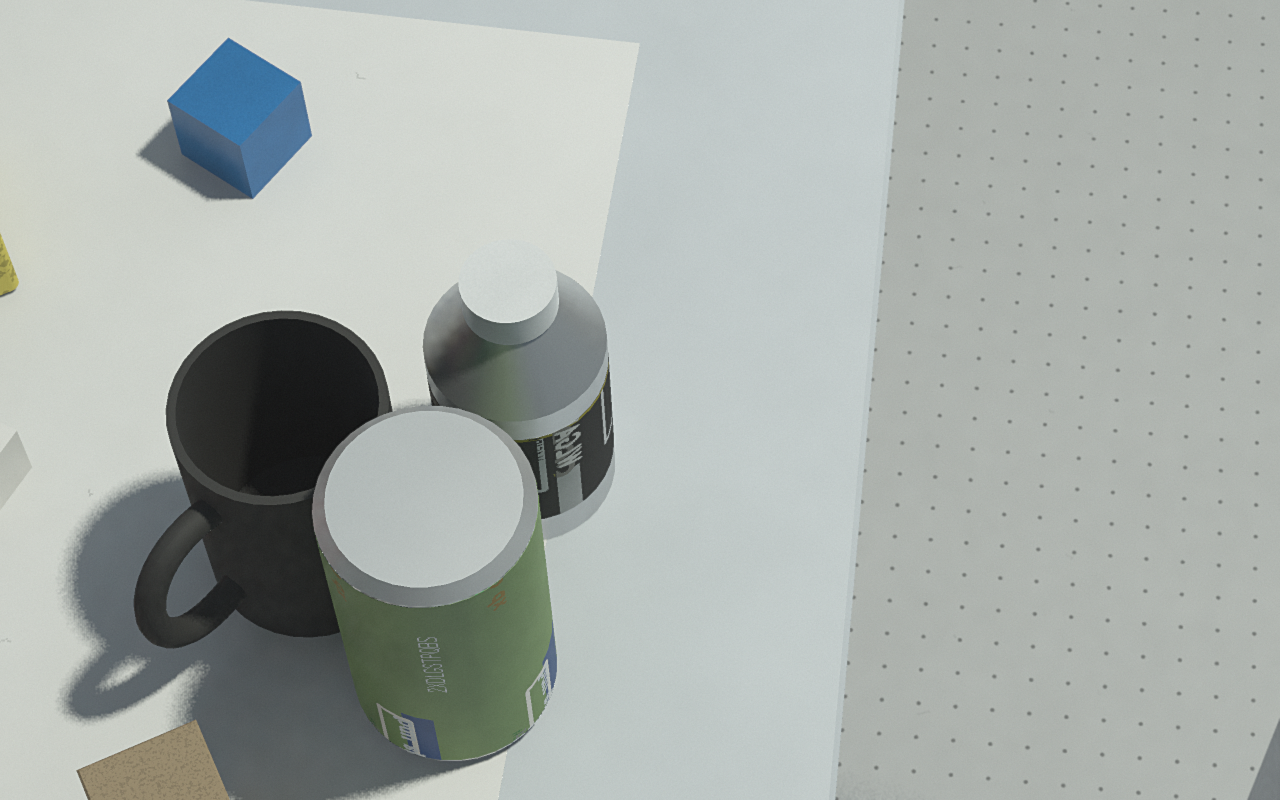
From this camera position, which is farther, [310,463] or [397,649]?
[310,463]

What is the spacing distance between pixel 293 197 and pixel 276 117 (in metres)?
0.032

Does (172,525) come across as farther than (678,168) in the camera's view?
No

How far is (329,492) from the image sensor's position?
0.877 meters

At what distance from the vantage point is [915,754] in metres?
1.951

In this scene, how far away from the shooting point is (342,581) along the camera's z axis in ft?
2.855

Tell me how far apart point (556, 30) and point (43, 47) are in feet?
0.620

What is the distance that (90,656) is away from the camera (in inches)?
38.88

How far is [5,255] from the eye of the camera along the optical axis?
40.90 inches

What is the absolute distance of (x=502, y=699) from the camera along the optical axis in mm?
933

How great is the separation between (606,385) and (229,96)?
194mm

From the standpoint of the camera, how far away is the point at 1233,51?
2219 millimetres

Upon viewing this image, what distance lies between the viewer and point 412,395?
3.390 feet

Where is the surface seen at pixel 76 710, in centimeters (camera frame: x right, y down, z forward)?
(-18.3, 10.1, 97.8)

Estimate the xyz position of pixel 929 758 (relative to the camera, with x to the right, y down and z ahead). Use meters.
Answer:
(0.187, 0.232, 1.949)

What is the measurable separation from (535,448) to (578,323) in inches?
1.71

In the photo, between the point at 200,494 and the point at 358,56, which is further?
the point at 358,56
